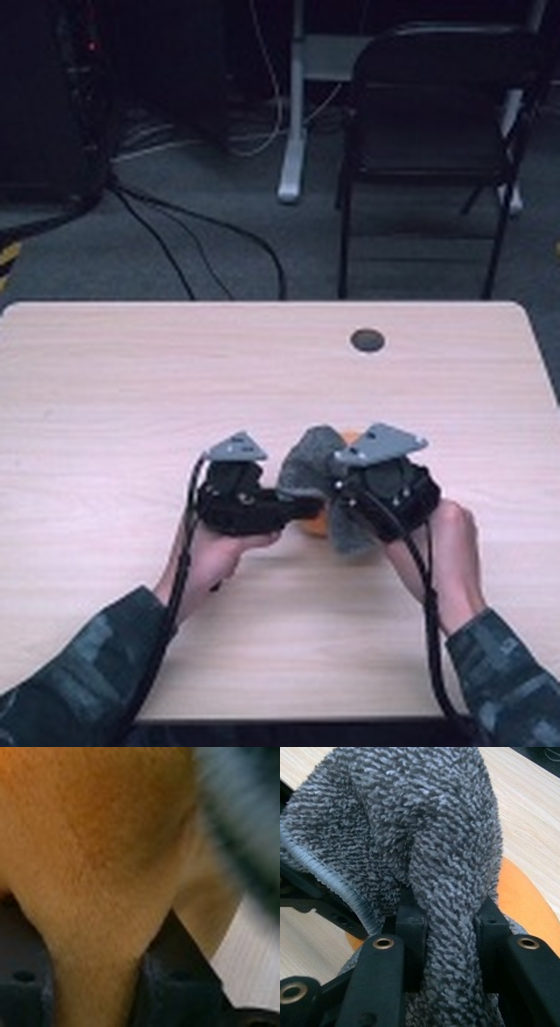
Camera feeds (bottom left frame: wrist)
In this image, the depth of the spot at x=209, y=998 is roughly 79 mm.
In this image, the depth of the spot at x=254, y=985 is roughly 238 mm.
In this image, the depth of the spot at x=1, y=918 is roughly 89 mm.
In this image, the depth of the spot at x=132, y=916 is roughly 84 mm.
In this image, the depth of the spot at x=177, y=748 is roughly 73 mm.
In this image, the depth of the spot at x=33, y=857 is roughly 81 mm.
